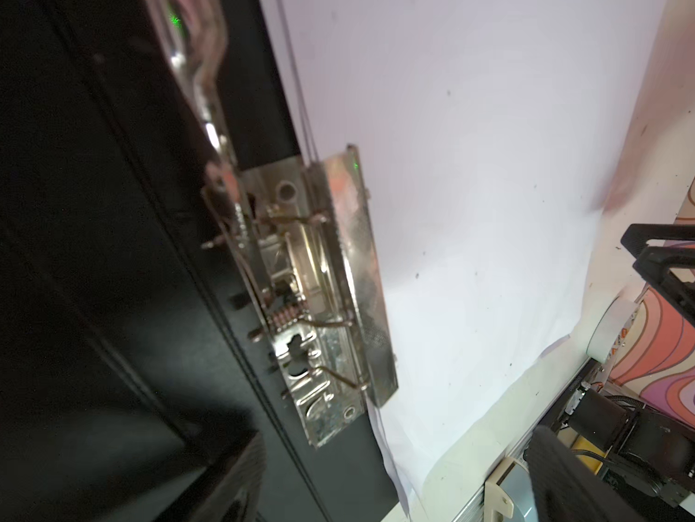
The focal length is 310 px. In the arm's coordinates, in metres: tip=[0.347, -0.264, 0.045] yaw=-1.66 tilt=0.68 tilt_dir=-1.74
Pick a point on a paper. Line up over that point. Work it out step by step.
Paper: pixel (479, 99)
Going straight down, the gripper lands at: (337, 390)
Error right in the image ≈ 0.058 m
Error up in the image ≈ 0.088 m
Image right, in the arm's axes = (cos(yaw), sin(yaw)) = (cos(-1.66), sin(-1.66)) = (-0.089, -0.996)
Image up, in the arm's axes = (-sin(yaw), cos(yaw)) = (0.996, -0.089)
Move = error right × image right + error up × image up = 0.058 × (-0.089, -0.996) + 0.088 × (0.996, -0.089) = (0.082, -0.066) m
New position = tip + move = (0.347, -0.264) + (0.082, -0.066) = (0.429, -0.330) m
Length of the move = √(0.082² + (-0.066)²) = 0.105 m
Already lined up (within 0.02 m)? 0.105 ≥ 0.02, so no
